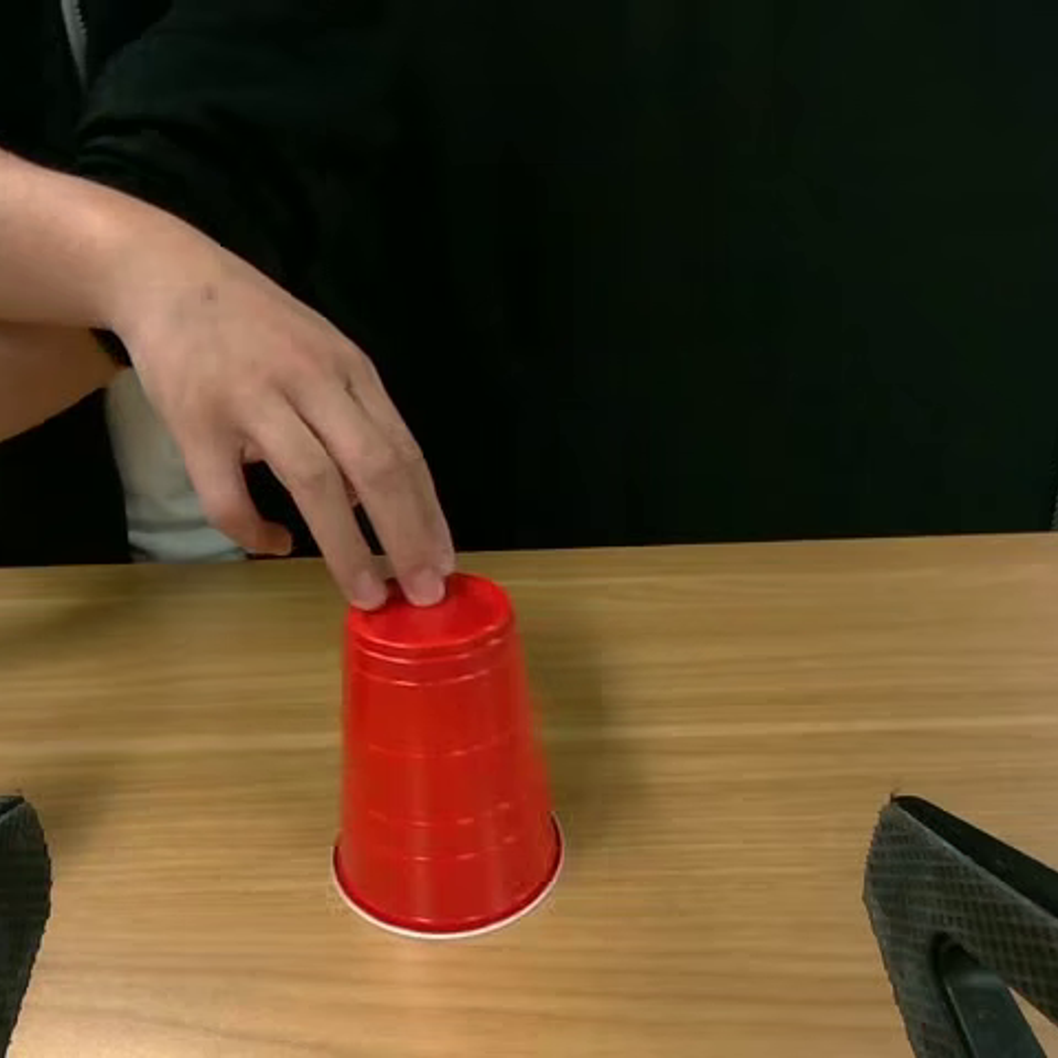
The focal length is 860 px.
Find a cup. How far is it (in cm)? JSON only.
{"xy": [450, 836], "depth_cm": 30.5}
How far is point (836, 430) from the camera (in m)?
0.879
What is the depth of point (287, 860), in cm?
36.1
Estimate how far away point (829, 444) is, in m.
0.883
